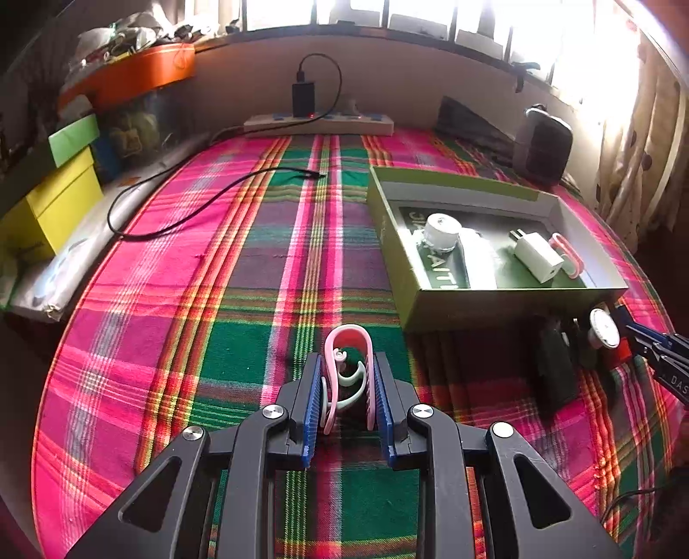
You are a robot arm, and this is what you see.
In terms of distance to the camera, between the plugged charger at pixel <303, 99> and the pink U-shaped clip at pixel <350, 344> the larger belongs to the plugged charger.
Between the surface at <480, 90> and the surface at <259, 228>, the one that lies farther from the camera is the surface at <480, 90>.
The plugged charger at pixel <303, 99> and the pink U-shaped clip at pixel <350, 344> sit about seventeen inches from each other.
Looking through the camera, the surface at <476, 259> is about seven inches away.
